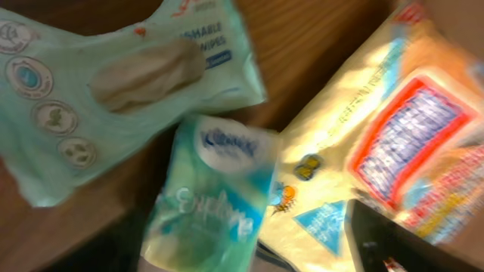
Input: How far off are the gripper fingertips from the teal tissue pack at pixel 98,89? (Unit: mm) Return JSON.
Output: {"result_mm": 75}
